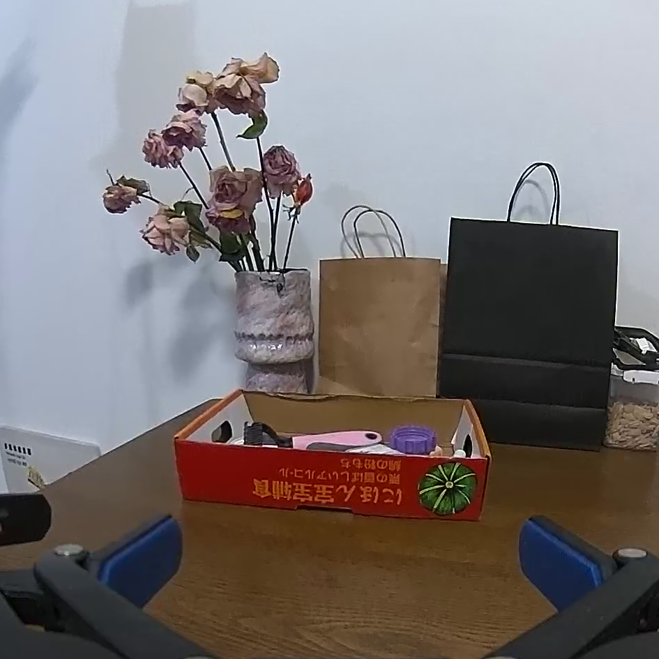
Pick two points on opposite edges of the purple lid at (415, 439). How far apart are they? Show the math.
True size ~ 5.5 cm
Endpoints: (387, 437), (436, 442)
Apparent size = sqrt((436 - 387)**2 + (442 - 437)**2) = 49 px
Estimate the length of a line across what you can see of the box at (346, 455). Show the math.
True size ~ 32.4 cm
Endpoints: (175, 448), (489, 461)
Apparent size = sqrt((489 - 175)**2 + (461 - 448)**2) = 314 px
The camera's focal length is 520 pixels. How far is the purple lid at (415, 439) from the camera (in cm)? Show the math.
Depth = focal length * true size / apparent size = 520 * 5.5 / 49 = 58.4 cm
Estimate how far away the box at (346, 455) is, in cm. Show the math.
Depth = focal length * true size / apparent size = 520 * 32.4 / 314 = 53.7 cm
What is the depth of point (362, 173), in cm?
82.8
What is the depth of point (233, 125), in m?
0.86
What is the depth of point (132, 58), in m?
0.87
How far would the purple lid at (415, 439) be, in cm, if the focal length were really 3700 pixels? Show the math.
Depth = focal length * true size / apparent size = 3700 * 5.5 / 49 = 415.3 cm
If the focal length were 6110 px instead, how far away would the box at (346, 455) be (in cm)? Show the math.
Depth = focal length * true size / apparent size = 6110 * 32.4 / 314 = 630.5 cm
